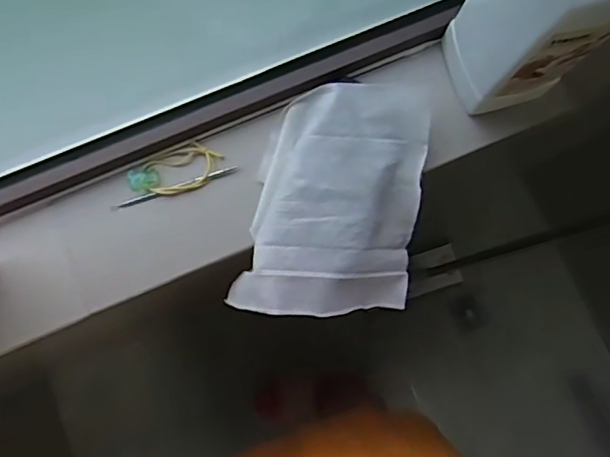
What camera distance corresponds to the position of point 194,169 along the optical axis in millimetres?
478

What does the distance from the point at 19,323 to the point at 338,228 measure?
27.3cm

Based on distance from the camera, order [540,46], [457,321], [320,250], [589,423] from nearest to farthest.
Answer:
1. [540,46]
2. [320,250]
3. [589,423]
4. [457,321]

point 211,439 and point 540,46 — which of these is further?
point 211,439

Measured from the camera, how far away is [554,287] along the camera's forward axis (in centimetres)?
135.0

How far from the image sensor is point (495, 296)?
141.4 cm

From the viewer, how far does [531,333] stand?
1365mm

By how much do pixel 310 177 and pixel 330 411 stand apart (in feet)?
3.12

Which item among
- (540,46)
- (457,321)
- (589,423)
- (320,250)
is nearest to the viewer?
(540,46)

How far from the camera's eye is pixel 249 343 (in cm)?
135.3

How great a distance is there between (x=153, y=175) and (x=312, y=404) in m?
0.94

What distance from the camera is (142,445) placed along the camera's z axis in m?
1.36

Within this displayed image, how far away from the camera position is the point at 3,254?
0.48m

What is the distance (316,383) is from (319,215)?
926 millimetres

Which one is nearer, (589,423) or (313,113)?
(313,113)

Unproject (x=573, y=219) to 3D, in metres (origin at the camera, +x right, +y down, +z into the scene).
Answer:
(0.564, -0.021, 1.178)

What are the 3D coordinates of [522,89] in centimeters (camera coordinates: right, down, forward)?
(17.7, -11.3, 44.7)

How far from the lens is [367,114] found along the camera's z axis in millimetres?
472

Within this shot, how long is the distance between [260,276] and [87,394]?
41.92 inches

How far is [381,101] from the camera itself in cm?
47.3

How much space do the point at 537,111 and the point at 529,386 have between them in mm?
1058

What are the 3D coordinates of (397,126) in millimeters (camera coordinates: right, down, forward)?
(78, -86, 469)

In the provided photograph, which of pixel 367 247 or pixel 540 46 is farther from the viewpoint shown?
pixel 367 247
